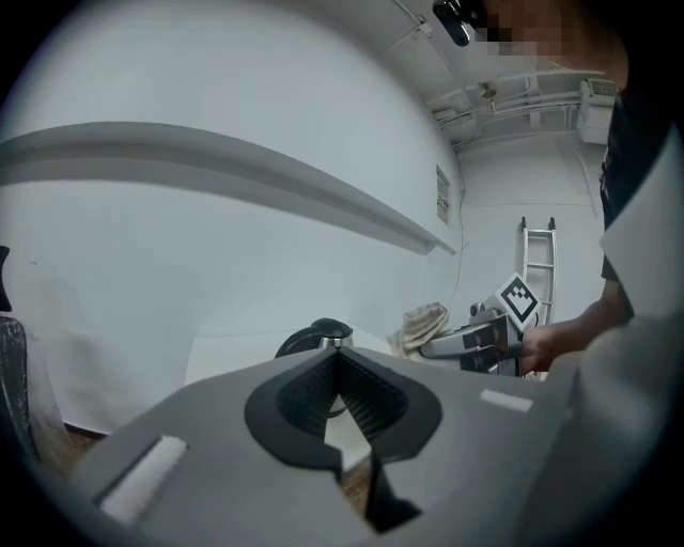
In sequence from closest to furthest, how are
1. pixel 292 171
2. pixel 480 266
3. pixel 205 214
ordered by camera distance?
pixel 205 214 → pixel 292 171 → pixel 480 266

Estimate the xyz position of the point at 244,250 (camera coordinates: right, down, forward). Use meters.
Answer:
(-0.366, -0.083, 0.552)

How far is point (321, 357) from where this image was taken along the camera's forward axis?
9.4 cm

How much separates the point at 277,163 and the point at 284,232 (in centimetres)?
26.7

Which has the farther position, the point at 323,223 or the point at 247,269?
the point at 323,223

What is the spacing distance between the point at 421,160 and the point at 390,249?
0.731 m

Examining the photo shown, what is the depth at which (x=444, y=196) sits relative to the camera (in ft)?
4.468

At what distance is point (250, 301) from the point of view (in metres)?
0.589

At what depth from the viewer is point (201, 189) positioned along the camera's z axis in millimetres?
425

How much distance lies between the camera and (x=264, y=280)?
614 mm

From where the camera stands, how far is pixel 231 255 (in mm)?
527

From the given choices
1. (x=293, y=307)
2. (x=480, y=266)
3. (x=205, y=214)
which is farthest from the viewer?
(x=480, y=266)

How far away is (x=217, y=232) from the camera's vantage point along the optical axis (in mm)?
485

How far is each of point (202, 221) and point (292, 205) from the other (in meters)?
0.352

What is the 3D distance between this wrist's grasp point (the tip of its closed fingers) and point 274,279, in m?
0.599

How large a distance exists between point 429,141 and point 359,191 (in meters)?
1.115

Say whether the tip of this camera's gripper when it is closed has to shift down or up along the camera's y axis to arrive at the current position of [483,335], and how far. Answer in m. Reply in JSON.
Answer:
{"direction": "down", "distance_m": 0.032}

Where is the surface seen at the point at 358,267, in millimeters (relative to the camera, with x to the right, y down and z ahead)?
(96, -28, 906)

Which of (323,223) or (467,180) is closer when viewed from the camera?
(323,223)

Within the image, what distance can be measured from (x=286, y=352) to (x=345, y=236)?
0.662 metres

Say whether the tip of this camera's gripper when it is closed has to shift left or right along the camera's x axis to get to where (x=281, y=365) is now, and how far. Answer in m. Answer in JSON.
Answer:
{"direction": "left", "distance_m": 0.041}

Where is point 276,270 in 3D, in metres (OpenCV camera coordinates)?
(-0.269, -0.007, 0.638)

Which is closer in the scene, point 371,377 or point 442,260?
point 371,377

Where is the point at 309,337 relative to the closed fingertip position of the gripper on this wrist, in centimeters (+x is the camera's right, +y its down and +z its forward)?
(-6.8, 6.8, 17.7)

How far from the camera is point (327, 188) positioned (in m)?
0.680

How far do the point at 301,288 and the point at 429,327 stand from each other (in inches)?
23.59

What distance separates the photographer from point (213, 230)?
0.476 metres
